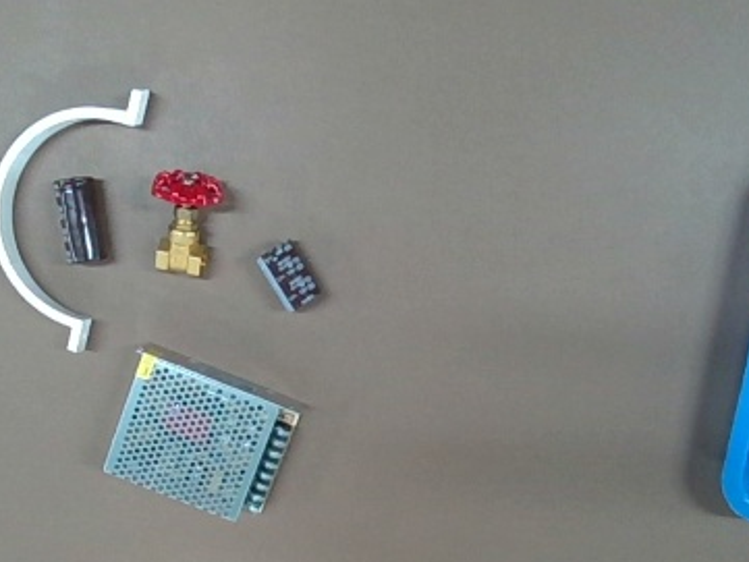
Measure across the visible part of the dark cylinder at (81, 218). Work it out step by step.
Actual span ≈ 6.1 cm
Edge pixels: (74, 179), (90, 263)
Span in the image = sqrt((90 - 74)^2 + (263 - 179)^2) = 86 px
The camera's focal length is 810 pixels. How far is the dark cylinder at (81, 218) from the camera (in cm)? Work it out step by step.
Depth = focal length * actual span / span in the image = 810 * 6.1 / 86 = 57.5 cm
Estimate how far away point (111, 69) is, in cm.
58.8
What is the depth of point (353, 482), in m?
0.638
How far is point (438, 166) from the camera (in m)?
0.585
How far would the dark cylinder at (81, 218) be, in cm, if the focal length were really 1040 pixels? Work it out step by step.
Depth = focal length * actual span / span in the image = 1040 * 6.1 / 86 = 73.8 cm
